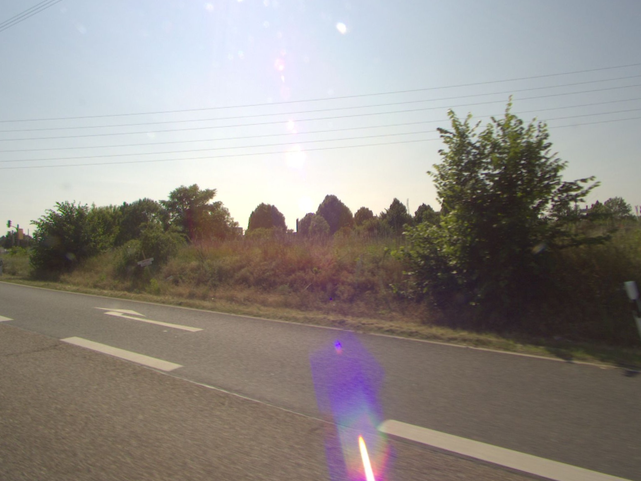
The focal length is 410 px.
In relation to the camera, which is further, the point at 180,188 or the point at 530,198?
the point at 180,188

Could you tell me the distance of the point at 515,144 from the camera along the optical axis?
342 inches

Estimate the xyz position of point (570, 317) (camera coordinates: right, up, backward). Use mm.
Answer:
(4877, -1441, -7945)

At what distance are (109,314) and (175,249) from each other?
10441 millimetres

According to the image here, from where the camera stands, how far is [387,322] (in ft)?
29.9

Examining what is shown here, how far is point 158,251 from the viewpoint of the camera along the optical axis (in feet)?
61.8

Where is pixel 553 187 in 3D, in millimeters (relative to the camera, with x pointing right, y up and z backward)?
(5465, 1194, -9600)

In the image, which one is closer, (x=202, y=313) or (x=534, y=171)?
(x=534, y=171)

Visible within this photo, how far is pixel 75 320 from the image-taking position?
28.2 ft

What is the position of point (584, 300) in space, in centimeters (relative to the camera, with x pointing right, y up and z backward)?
(548, -120, -846)

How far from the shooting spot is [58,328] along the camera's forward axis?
7691 millimetres

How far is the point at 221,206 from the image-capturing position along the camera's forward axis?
63099 mm

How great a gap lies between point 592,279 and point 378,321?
4775 mm

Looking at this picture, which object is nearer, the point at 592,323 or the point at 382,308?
the point at 592,323

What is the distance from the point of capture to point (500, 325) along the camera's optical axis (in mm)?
8160

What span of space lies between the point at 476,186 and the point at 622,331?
4428 millimetres

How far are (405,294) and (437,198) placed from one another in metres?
2.45

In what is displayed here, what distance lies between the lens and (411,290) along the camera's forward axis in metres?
10.3

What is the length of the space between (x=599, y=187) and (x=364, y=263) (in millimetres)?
6356

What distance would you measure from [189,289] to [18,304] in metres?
4.94

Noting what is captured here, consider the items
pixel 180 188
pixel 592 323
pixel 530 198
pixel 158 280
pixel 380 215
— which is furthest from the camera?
pixel 380 215

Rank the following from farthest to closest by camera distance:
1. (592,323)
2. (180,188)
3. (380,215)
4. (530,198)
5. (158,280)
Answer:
(380,215) > (180,188) > (158,280) > (530,198) > (592,323)

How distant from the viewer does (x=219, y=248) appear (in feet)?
64.2
